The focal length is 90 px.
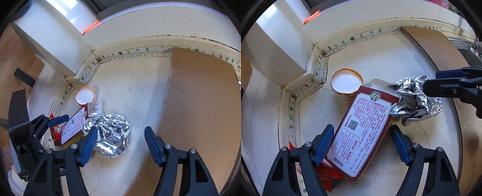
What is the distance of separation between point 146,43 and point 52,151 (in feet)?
0.833

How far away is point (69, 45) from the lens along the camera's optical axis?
198 millimetres

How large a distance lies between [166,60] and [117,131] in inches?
6.81

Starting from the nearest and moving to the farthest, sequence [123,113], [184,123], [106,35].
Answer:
[184,123] < [123,113] < [106,35]

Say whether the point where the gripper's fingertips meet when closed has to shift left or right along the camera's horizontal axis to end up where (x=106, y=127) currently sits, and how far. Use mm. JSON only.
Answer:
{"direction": "left", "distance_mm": 21}

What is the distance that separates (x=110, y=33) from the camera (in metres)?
0.187

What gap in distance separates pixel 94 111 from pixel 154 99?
11.4 cm

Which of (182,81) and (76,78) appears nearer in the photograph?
(182,81)

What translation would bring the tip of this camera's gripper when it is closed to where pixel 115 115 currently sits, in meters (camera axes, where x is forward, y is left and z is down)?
(0.008, 0.009, -0.018)

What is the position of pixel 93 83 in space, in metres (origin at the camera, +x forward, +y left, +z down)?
(0.251, 0.078, -0.058)

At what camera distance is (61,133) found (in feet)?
0.631

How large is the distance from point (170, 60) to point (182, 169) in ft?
0.651

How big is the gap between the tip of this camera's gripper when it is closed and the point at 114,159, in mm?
59

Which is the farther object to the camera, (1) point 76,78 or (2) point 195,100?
(1) point 76,78

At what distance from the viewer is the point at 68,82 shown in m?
0.297

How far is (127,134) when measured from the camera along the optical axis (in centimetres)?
12.6

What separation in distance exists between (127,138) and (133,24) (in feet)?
0.742

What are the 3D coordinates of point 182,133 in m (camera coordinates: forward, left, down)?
(0.097, -0.082, 0.039)

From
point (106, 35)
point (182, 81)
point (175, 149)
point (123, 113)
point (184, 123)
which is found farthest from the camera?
point (106, 35)

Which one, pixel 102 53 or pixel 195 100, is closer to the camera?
pixel 195 100

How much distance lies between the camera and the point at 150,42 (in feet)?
0.561

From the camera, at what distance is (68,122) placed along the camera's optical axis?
0.189 m

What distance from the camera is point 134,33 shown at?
17.0cm

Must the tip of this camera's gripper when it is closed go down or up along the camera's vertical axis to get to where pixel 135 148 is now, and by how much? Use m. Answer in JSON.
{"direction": "down", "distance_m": 0.033}

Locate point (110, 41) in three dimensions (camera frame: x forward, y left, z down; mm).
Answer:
(214, 28, -171)

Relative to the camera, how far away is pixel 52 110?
25.9 cm

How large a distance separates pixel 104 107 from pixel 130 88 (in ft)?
0.223
